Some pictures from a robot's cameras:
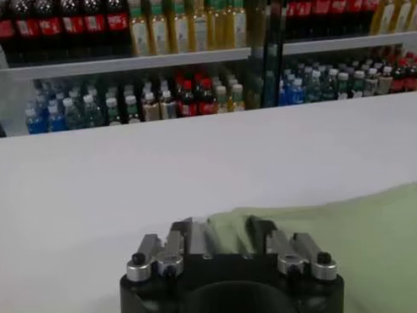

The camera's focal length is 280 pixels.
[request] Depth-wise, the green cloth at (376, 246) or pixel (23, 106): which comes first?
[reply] the green cloth at (376, 246)
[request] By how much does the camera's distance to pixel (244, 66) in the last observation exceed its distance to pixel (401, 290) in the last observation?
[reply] 97.9 cm
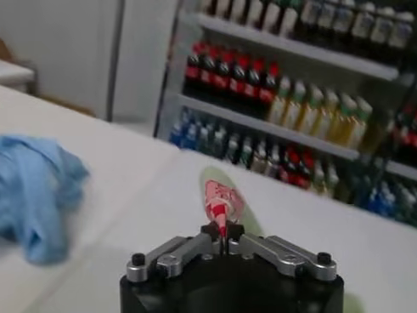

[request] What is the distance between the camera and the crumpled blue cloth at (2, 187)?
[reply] 32.0 cm
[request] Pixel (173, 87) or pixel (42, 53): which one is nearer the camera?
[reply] pixel (173, 87)
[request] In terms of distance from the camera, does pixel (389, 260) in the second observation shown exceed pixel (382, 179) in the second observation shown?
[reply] no
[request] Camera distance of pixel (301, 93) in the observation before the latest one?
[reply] 120.6 cm
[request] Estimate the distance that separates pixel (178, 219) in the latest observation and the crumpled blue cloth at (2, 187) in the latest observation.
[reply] 23.4 cm
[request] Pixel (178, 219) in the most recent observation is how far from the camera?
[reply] 43.8 cm
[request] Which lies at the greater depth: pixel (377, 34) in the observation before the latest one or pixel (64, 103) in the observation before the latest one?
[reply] pixel (377, 34) in the observation before the latest one
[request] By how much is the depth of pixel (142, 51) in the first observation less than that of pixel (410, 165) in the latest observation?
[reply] 22.8 cm
